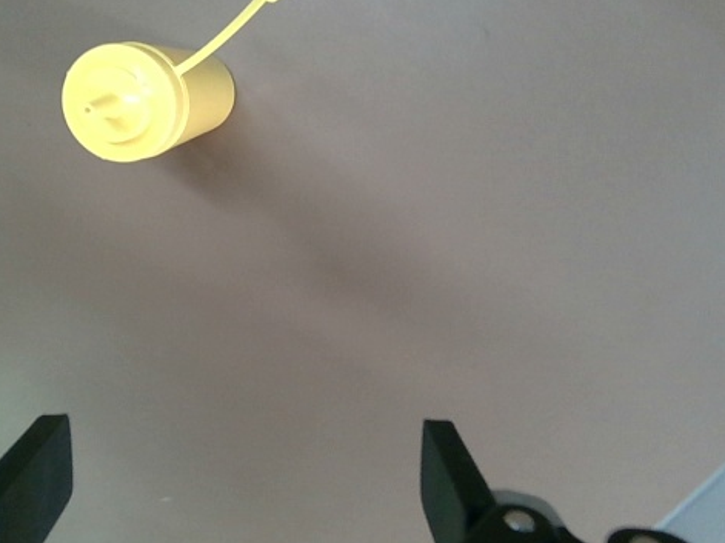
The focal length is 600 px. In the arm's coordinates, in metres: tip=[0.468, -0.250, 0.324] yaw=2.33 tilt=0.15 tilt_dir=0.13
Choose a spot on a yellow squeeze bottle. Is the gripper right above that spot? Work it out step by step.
Yellow squeeze bottle: pixel (139, 100)
Spot straight below the gripper: (309, 194)
Error right in the picture ≈ -0.077 m
Error up in the picture ≈ 0.083 m
Picture right, in the arm's axes = (cos(yaw), sin(yaw)) = (cos(2.33), sin(2.33)) = (-0.688, 0.725)
Picture up, in the arm's axes = (-sin(yaw), cos(yaw)) = (-0.725, -0.688)
Move = error right × picture right + error up × picture up = -0.077 × (-0.688, 0.725) + 0.083 × (-0.725, -0.688) = (-0.007, -0.113) m
Target = tip + move = (0.468, -0.250) + (-0.007, -0.113) = (0.461, -0.363) m
Length of the move = √((-0.007)² + (-0.113)²) = 0.113 m
Lined up (within 0.02 m)? 0.113 ≥ 0.02, so no
